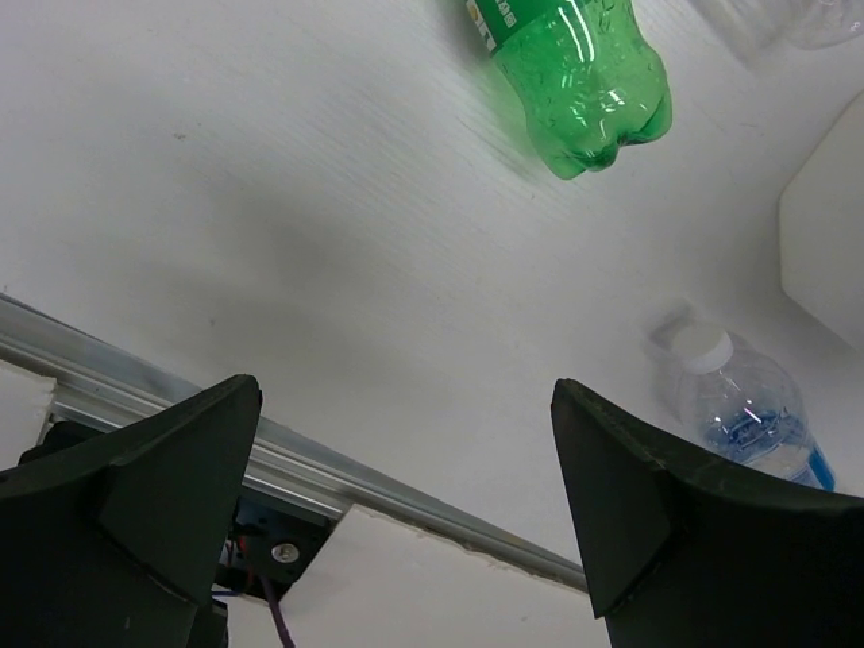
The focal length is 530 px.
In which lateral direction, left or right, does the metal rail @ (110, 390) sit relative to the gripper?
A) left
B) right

A

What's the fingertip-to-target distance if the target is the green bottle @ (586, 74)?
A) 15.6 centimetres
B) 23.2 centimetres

A

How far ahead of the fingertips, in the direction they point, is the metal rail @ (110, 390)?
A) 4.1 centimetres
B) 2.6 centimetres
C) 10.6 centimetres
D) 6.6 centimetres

C

